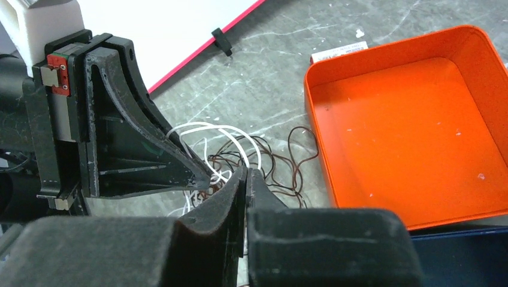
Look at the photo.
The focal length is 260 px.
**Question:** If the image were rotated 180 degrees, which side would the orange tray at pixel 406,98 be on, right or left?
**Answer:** left

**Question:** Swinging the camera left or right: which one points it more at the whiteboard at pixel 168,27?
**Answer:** left

